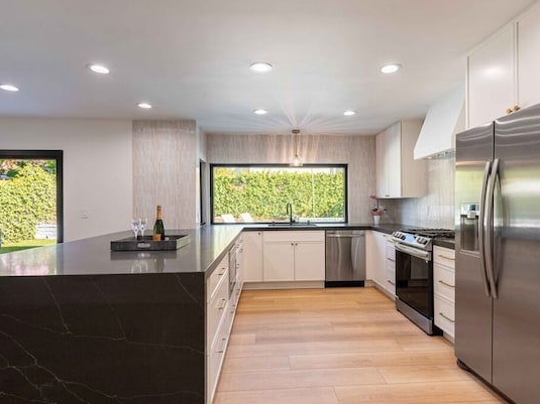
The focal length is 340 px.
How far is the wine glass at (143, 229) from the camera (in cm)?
253.7
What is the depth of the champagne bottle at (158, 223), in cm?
253.9
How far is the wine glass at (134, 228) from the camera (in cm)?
251.4
